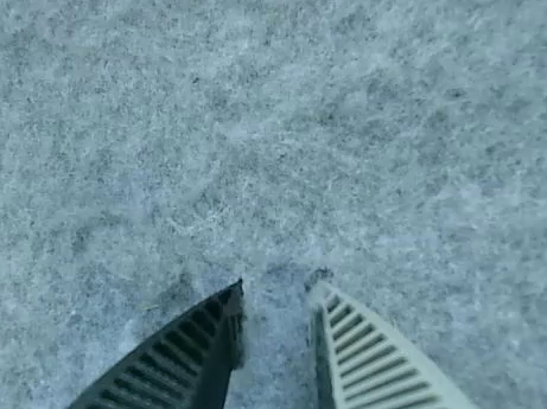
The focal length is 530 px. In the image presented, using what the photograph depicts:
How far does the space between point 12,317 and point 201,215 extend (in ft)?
0.243

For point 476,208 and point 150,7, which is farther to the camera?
point 150,7

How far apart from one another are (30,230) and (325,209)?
0.094 meters

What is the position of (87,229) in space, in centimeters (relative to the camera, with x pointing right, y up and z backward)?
(-5.4, -0.7, -15.4)

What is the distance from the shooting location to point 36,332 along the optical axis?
16.1cm

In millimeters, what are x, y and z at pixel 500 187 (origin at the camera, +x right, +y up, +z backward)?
(47, 3, -112)

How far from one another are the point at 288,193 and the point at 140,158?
0.147ft

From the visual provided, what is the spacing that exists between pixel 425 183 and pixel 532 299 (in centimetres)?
3.2

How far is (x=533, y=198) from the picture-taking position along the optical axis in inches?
4.33

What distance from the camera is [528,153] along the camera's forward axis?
110mm

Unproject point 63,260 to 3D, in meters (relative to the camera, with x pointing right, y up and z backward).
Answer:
(-0.062, -0.016, -0.157)

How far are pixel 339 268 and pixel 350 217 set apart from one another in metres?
0.012

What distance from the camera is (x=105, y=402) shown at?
0.086m

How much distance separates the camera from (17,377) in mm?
164

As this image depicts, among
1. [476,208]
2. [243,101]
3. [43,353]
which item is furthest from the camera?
[43,353]

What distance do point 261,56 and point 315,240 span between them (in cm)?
4.8

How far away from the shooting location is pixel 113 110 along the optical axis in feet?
0.496

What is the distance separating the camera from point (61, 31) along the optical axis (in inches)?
6.27

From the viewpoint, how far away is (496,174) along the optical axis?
0.370ft

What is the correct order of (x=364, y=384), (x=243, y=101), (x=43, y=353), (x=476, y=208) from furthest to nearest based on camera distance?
(x=43, y=353) → (x=243, y=101) → (x=476, y=208) → (x=364, y=384)

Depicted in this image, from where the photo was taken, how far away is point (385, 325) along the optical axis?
0.106m

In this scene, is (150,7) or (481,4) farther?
(150,7)

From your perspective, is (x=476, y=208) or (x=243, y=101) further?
(x=243, y=101)
